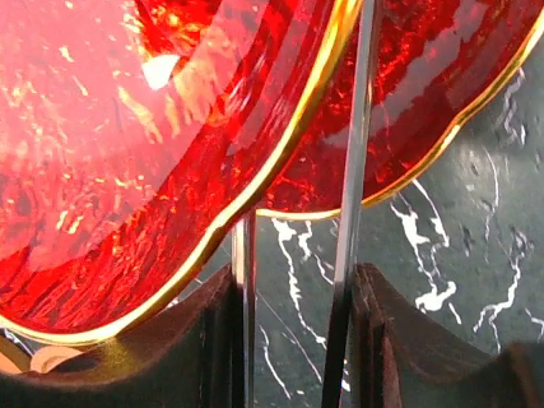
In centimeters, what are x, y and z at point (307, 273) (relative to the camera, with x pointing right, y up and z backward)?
(1.9, -3.6, -26.1)

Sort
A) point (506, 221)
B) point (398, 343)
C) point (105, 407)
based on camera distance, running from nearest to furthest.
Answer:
point (105, 407) < point (398, 343) < point (506, 221)

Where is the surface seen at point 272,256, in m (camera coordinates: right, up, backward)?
(0.000, -0.028, -0.267)

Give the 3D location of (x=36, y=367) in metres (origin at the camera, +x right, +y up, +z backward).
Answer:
(-0.180, -0.126, -0.399)

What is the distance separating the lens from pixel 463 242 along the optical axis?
0.22 m

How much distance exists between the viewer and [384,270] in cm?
24.0

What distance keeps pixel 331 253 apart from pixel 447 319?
65 mm

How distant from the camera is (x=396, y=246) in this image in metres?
0.23

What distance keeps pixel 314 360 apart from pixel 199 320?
20.6cm

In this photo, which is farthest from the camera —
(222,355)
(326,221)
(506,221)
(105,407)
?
(326,221)

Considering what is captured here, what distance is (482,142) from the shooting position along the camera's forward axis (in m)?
0.20

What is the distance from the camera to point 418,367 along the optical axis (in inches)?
2.60

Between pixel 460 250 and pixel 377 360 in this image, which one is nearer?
pixel 377 360

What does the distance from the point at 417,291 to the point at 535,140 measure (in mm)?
90

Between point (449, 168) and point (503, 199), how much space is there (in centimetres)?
2.6

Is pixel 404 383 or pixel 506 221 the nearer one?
pixel 404 383

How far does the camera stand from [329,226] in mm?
242

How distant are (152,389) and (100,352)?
0.02m

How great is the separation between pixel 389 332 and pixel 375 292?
2.4 cm

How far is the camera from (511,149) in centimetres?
19.1

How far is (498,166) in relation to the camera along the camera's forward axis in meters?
0.20

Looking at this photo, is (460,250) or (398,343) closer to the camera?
(398,343)

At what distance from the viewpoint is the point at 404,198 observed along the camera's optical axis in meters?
0.22
